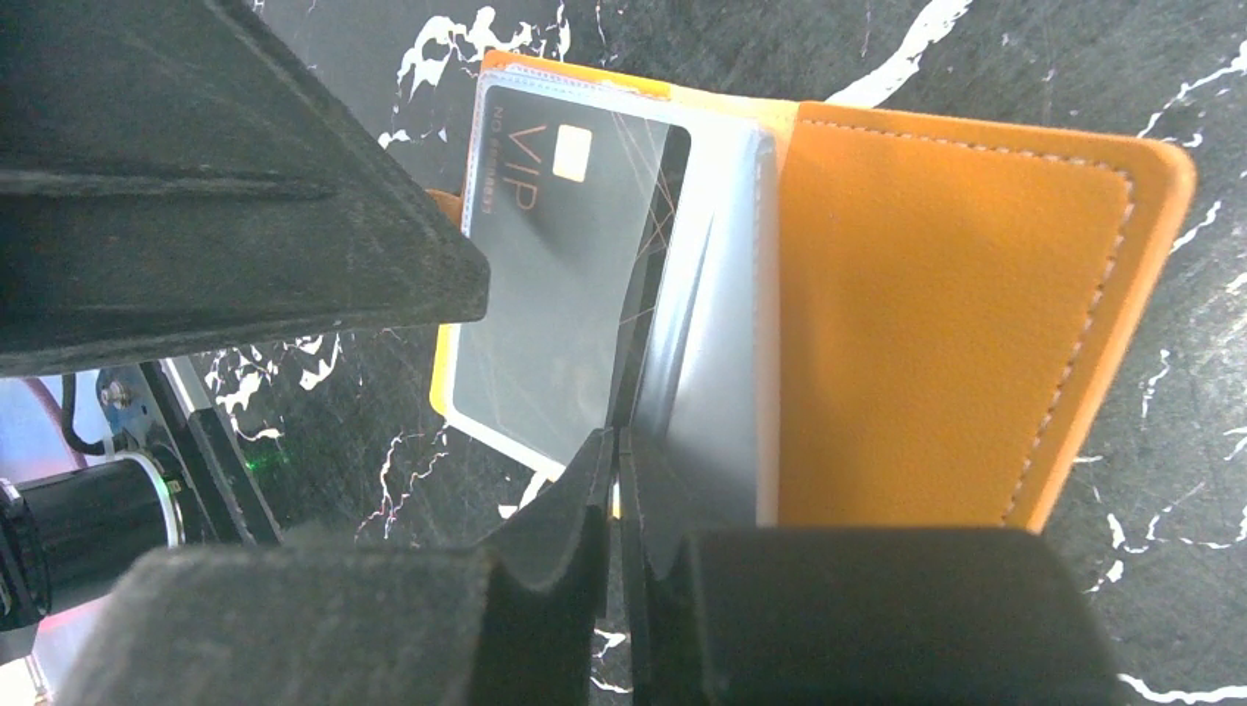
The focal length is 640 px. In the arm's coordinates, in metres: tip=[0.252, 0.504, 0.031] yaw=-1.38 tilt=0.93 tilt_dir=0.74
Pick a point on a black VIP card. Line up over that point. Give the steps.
Black VIP card: pixel (583, 165)
Where the gripper would land: (641, 432)
Gap right in the image ≈ -0.003 m
Gap up in the image ≈ 0.063 m
Image right, in the arm's axes = (cos(yaw), sin(yaw)) = (cos(-1.38), sin(-1.38)) = (0.190, -0.982)
Image up, in the arm's axes = (-sin(yaw), cos(yaw)) = (0.982, 0.190)
Move = gap right × image right + gap up × image up = -0.003 × (0.190, -0.982) + 0.063 × (0.982, 0.190) = (0.061, 0.015) m
New position = tip + move = (0.252, 0.504) + (0.061, 0.015) = (0.313, 0.519) m
Length of the move = √(0.061² + 0.015²) = 0.063 m
Already lined up (within 0.02 m)? 0.063 ≥ 0.02, so no
